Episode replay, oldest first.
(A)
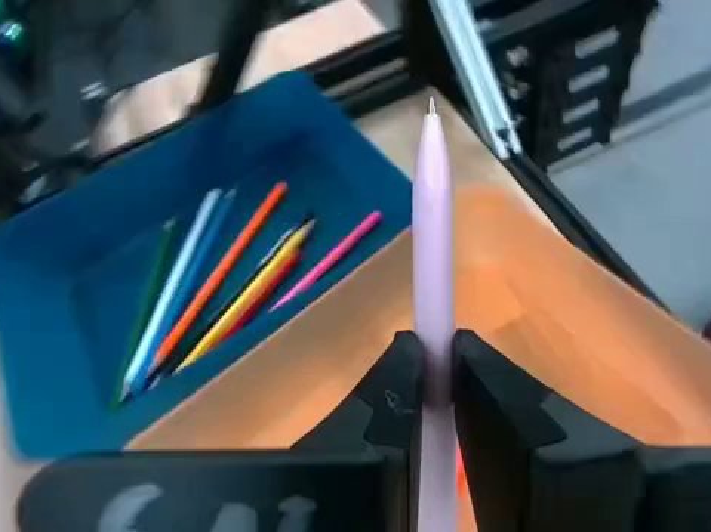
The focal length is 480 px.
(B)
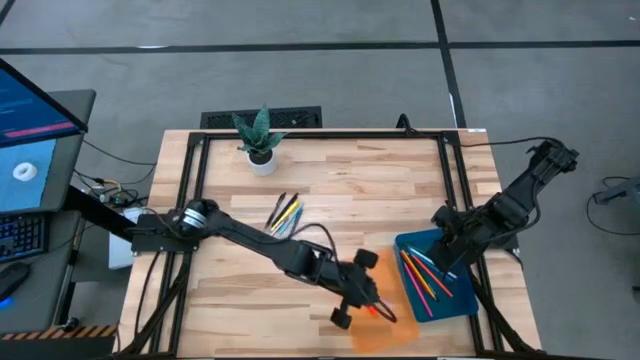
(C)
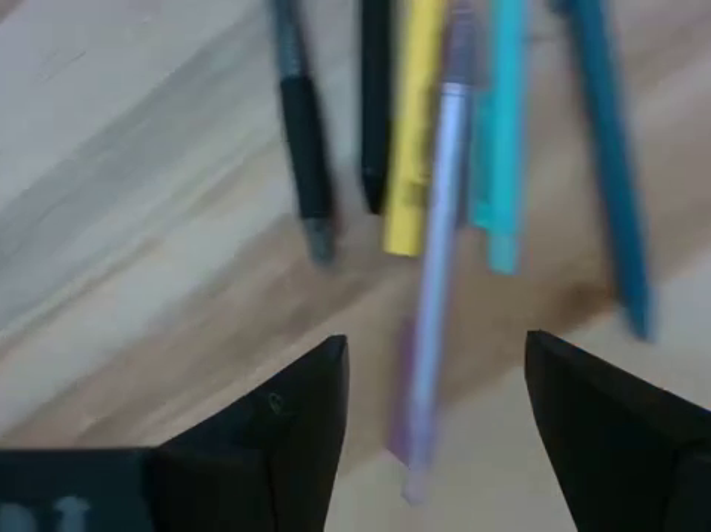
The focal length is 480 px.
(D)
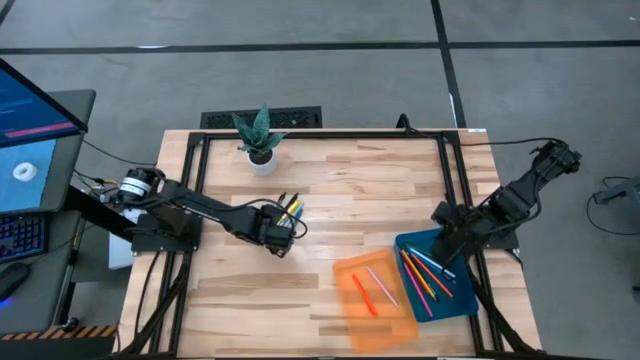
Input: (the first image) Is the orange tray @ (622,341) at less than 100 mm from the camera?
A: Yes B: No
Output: B: No
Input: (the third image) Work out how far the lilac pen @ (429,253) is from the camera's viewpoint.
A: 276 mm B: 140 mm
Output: B: 140 mm
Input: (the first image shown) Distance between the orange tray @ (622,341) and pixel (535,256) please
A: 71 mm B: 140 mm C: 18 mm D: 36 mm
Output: A: 71 mm
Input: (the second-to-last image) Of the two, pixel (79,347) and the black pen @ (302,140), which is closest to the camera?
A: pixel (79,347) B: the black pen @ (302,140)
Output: B: the black pen @ (302,140)
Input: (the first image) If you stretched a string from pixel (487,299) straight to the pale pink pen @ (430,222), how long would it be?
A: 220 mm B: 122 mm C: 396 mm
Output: A: 220 mm
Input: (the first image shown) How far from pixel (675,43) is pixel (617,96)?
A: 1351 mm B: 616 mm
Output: A: 1351 mm
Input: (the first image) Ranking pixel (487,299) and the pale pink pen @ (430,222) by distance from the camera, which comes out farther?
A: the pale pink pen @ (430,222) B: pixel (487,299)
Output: B: pixel (487,299)
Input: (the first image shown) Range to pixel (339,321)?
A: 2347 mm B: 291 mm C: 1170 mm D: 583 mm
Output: B: 291 mm
